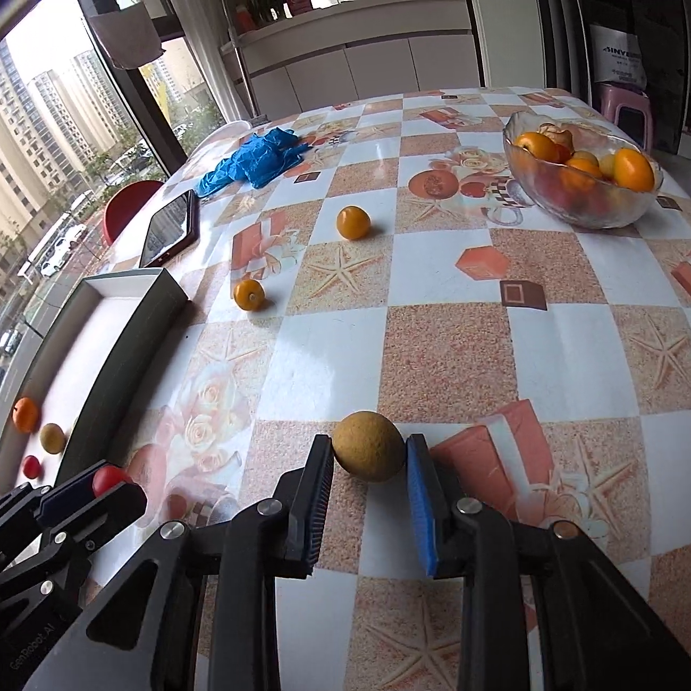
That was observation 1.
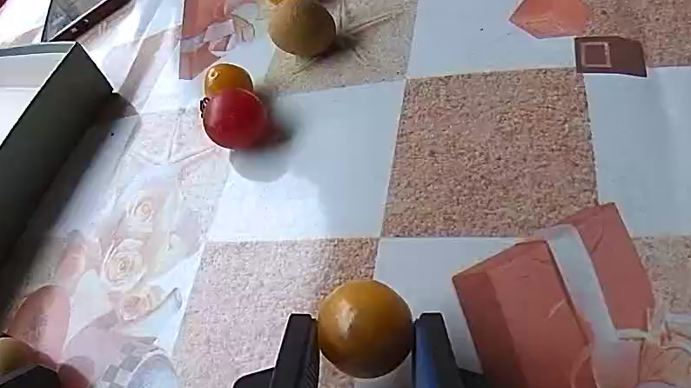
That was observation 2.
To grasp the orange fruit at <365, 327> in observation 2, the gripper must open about 21 mm.
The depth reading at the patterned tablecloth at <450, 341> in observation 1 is 156 mm.
